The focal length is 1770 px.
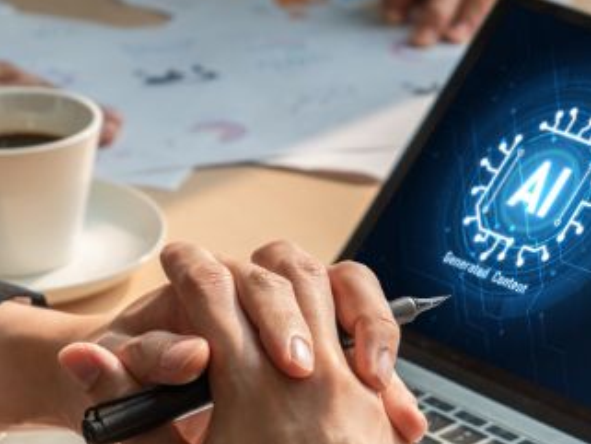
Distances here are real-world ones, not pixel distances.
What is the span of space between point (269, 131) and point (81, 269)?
0.24 metres

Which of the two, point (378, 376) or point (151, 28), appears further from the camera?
point (151, 28)

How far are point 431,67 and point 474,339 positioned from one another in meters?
0.50

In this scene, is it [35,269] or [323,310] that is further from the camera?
[35,269]

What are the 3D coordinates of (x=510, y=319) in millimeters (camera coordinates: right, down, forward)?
(118, 54, 972)

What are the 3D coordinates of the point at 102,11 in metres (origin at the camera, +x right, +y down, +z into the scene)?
(-0.17, -0.18, 1.54)

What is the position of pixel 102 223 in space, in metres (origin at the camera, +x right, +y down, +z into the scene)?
(-0.13, 0.00, 1.18)

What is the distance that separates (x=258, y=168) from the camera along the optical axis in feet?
4.18

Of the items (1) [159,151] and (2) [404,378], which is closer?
(2) [404,378]

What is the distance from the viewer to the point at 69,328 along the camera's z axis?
933 millimetres

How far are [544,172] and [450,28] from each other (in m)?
0.51

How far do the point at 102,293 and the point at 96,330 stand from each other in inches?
7.6

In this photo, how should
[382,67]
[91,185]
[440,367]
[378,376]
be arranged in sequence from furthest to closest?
1. [382,67]
2. [91,185]
3. [440,367]
4. [378,376]

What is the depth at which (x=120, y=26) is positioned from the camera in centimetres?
151

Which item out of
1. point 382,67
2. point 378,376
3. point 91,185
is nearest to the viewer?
point 378,376

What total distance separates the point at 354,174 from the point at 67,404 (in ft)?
1.30

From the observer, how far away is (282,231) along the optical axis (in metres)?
1.18

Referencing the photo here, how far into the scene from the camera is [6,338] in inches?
37.1

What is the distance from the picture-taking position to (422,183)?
1050 mm

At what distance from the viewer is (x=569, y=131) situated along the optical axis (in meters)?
1.02

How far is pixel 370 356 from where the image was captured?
0.84 meters

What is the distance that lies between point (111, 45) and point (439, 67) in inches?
10.7

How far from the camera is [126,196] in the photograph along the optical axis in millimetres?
1192
